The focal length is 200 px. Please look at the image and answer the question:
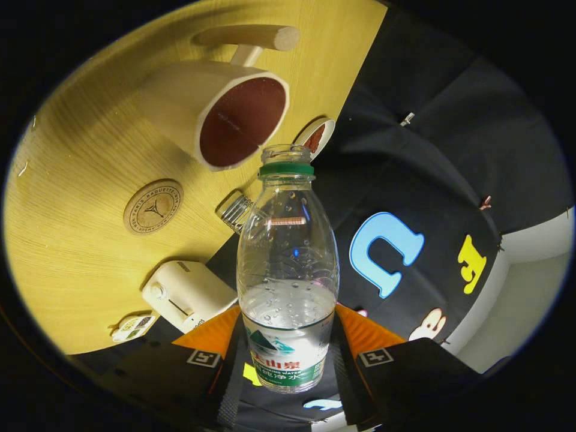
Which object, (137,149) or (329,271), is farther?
(137,149)

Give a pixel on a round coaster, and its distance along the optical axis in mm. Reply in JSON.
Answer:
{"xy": [153, 206], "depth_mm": 218}

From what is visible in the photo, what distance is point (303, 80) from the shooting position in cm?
32.3

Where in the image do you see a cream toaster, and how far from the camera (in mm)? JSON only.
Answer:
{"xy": [188, 293], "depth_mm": 298}

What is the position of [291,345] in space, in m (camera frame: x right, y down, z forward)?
(0.002, 0.084, 0.089)

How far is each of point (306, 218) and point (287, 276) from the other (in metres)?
0.035

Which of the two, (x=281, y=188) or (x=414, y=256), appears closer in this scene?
(x=281, y=188)

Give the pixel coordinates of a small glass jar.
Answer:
(233, 210)

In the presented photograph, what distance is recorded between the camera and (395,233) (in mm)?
685

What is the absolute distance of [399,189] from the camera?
0.741 meters

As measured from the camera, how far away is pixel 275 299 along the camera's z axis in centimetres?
9.2

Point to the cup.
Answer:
[220, 114]

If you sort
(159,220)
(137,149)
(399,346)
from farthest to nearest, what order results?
(159,220), (137,149), (399,346)

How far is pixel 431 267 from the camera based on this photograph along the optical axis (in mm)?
656

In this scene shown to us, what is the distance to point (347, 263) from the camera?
2.124 ft

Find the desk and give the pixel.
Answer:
[76, 240]

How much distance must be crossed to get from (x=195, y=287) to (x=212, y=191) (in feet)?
0.688

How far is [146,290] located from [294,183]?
0.387 m

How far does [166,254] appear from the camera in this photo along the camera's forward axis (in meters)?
0.321

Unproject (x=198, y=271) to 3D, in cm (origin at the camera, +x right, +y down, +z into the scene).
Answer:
(-19.3, 13.5, 37.8)

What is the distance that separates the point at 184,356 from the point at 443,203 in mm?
1053

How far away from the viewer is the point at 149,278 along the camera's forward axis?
12.23 inches

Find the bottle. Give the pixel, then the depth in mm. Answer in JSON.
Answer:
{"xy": [288, 263], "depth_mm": 94}
